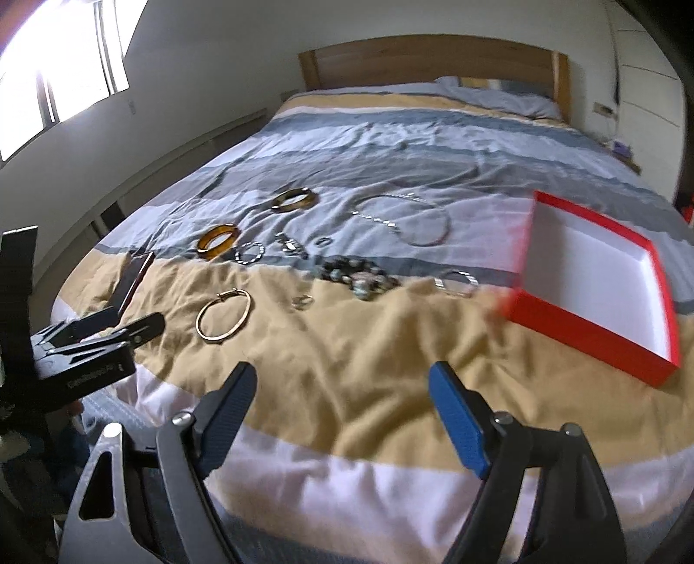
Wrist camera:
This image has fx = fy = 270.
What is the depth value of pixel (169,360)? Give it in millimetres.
231 millimetres from the camera.
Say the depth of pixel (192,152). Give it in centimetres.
The camera is 129.6 centimetres from pixel (192,152).
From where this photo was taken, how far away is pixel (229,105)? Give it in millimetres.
Pixel (229,105) sits about 1422 millimetres away.
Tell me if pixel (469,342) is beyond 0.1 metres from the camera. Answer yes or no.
Yes
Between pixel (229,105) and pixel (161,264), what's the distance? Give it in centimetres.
That's roughly 173.0 centimetres.
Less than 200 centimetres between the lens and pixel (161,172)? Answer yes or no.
Yes
